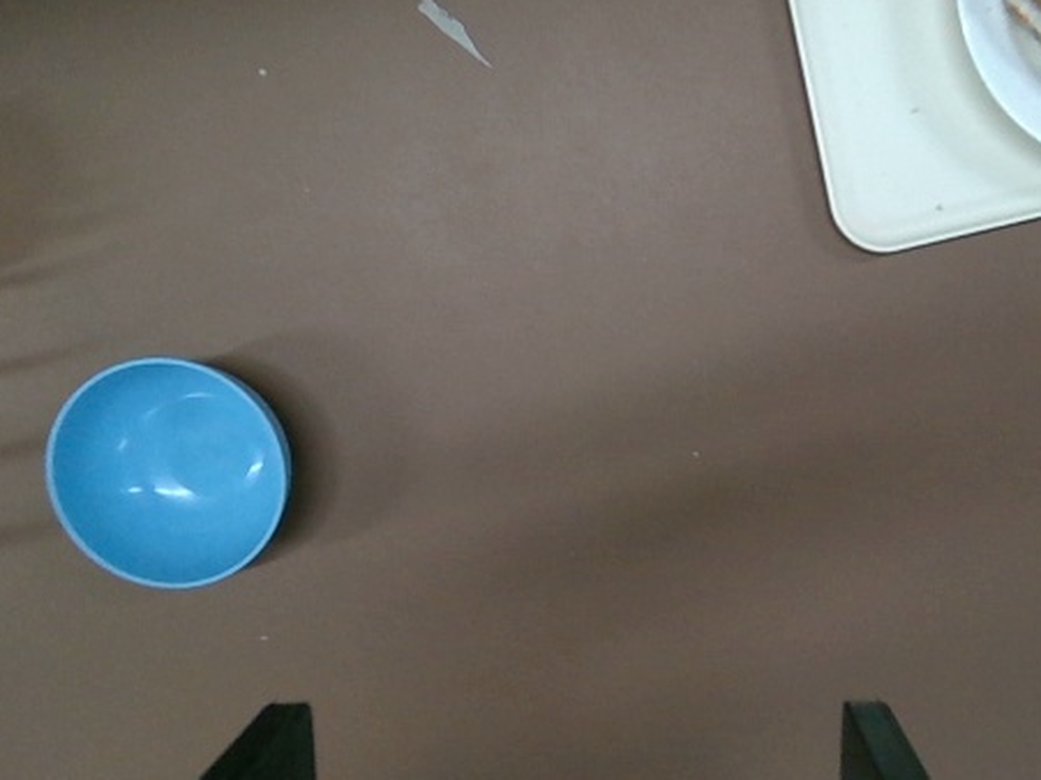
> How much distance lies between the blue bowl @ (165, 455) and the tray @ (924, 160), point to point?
That's roughly 19.5 in.
